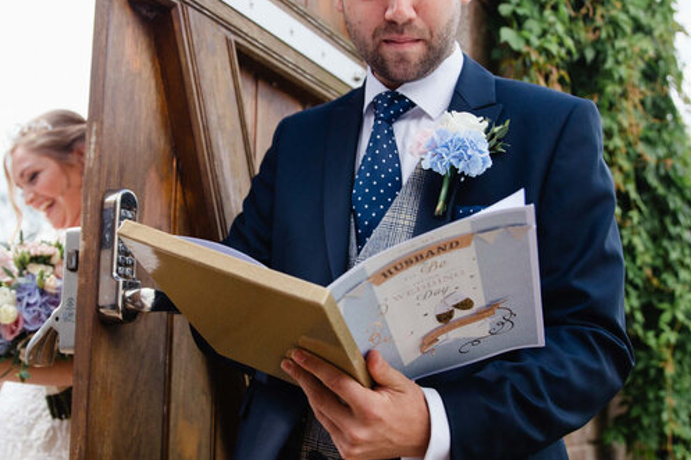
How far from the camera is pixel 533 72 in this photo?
119 inches

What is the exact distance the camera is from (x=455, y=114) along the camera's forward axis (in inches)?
44.2

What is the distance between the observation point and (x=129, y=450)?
1.37 m

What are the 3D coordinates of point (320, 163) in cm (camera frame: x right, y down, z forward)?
(-4, -11, 131)

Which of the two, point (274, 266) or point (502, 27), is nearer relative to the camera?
point (274, 266)

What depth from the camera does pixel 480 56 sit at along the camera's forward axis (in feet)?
9.82

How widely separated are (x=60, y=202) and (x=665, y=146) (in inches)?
109

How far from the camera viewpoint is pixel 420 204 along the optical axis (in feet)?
3.88

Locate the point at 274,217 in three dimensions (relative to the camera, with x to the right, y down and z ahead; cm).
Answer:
(-12, -2, 130)

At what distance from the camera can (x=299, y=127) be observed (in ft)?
4.62

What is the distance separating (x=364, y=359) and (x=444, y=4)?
1.92 feet

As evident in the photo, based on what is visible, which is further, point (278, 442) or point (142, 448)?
point (142, 448)

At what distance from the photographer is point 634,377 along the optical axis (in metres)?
3.81

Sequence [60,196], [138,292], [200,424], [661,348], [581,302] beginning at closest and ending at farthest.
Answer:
[581,302] → [138,292] → [200,424] → [60,196] → [661,348]

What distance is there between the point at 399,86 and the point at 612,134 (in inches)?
92.5

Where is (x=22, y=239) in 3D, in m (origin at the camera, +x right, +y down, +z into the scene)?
(-0.91, 0.03, 2.19)

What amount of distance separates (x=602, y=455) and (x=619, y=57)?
5.95ft

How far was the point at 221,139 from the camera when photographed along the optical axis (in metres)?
1.63

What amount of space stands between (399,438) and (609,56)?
2.80 metres

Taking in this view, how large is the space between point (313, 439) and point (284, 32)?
3.78 ft

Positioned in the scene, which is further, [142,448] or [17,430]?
[17,430]

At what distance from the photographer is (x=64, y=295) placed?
145 centimetres

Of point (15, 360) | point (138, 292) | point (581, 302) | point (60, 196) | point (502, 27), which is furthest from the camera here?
point (502, 27)
